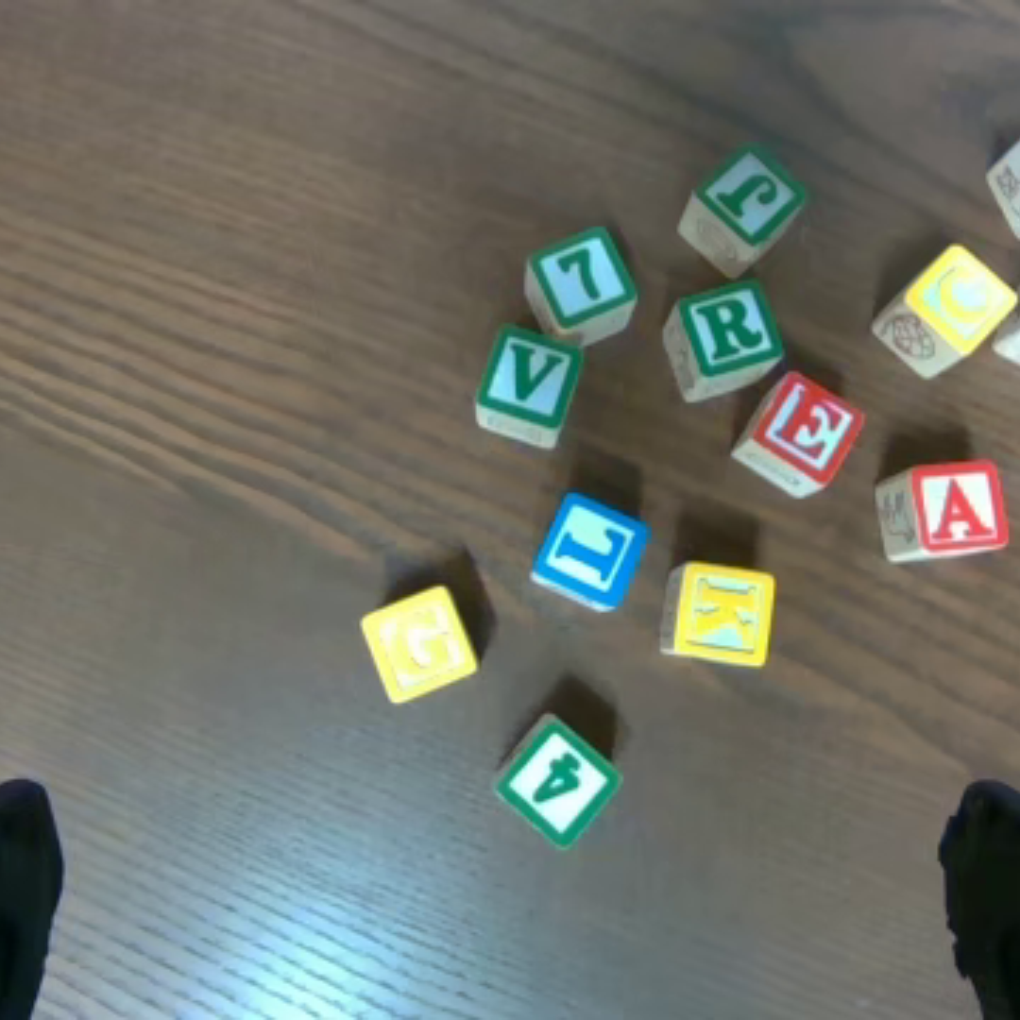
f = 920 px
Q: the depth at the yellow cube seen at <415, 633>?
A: I'd estimate 298mm.
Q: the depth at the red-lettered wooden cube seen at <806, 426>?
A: I'd estimate 307mm.
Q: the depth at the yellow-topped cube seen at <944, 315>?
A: I'd estimate 313mm.
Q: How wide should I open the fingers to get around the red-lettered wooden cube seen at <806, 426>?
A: Somewhere near 32mm.
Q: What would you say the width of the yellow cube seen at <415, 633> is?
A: Something like 31mm.
